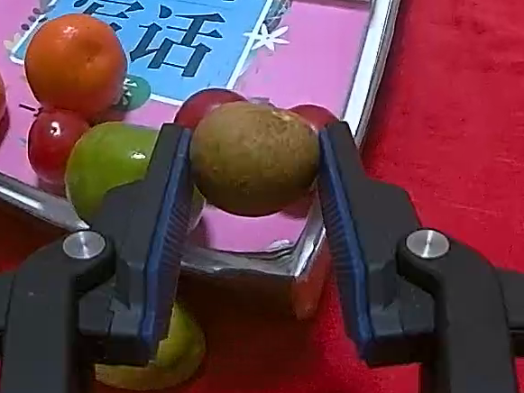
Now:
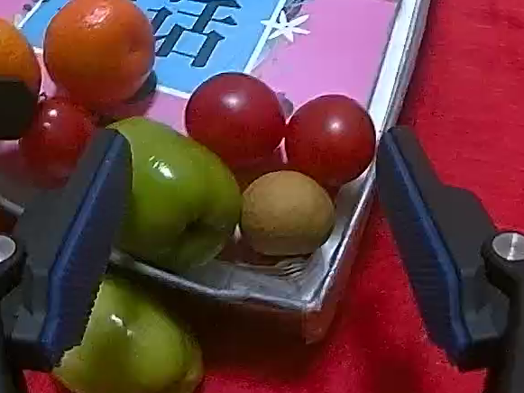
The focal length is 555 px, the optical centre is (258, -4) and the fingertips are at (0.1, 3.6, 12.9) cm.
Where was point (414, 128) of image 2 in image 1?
[385, 126]
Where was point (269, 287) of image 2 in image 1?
[260, 270]
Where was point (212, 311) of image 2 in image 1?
[211, 293]
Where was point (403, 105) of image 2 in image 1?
[375, 105]
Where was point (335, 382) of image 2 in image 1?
[326, 351]
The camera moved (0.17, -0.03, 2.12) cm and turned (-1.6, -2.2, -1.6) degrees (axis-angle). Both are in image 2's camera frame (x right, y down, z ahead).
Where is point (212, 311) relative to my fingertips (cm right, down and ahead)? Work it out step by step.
In image 1: (211, 293)
Lens distortion: too large to triangulate
Estimated depth ≈ 13.6 cm
Right of the camera ≈ -1.3 cm
Down from the camera ≈ 8.8 cm
From the fingertips = (right, down, depth) - fingertips = (-1.3, 8.8, 13.6) - (0.1, 3.6, 12.9) = (-1.4, 5.2, 0.7) cm
Between the fingers? no
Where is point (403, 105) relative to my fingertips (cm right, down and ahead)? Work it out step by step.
In image 1: (375, 105)
Lens distortion: too large to triangulate
Estimated depth ≈ 19.0 cm
Right of the camera ≈ 5.2 cm
Down from the camera ≈ 3.9 cm
From the fingertips = (right, down, depth) - fingertips = (5.2, 3.9, 19.0) - (0.1, 3.6, 12.9) = (5.1, 0.3, 6.1) cm
Between the fingers? no
